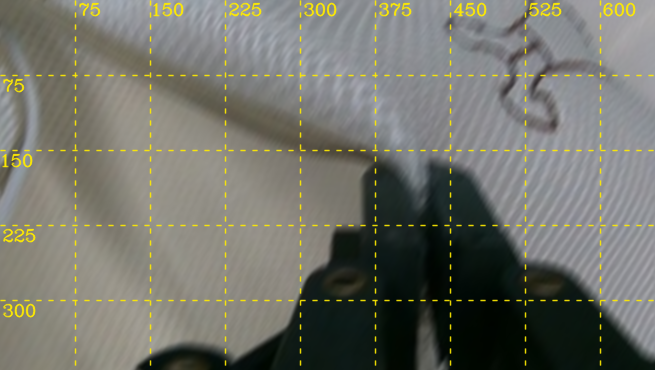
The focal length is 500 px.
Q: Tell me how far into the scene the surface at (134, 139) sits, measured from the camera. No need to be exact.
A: Around 22 cm.
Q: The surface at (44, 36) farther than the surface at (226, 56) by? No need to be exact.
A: Around 6 cm.
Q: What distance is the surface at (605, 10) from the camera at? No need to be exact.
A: Around 31 cm.
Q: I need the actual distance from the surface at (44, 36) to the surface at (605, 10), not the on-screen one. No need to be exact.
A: Around 32 cm.
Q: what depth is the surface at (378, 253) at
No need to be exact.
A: Around 8 cm.
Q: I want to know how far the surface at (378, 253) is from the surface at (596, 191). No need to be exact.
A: Around 16 cm.
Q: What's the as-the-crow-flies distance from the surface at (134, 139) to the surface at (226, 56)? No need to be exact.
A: Around 10 cm.
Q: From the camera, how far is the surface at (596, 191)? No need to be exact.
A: Around 20 cm.
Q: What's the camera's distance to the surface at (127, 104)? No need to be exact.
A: Around 22 cm.
